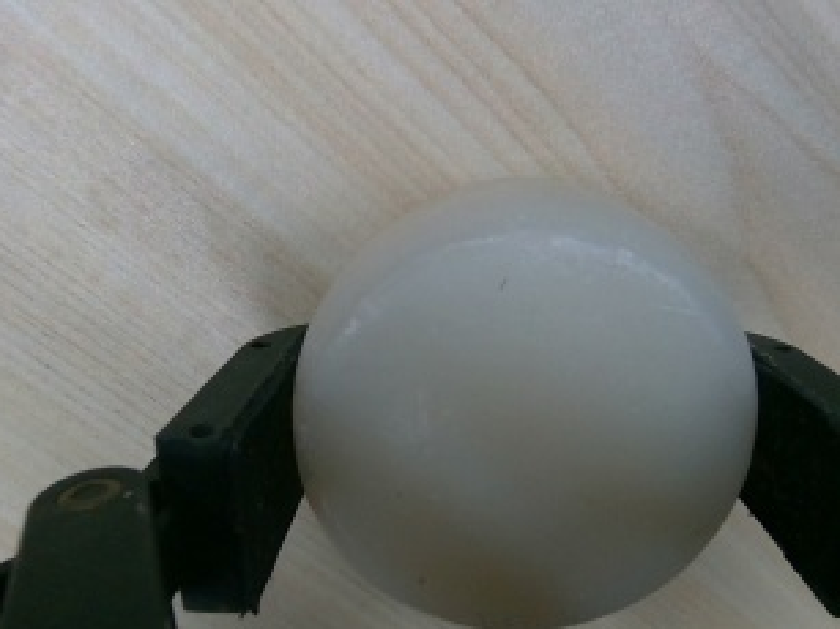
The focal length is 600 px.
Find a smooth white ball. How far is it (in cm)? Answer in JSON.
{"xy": [526, 395], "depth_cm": 7.4}
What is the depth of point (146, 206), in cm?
10.2
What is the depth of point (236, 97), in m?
0.10
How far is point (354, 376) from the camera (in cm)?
7.6
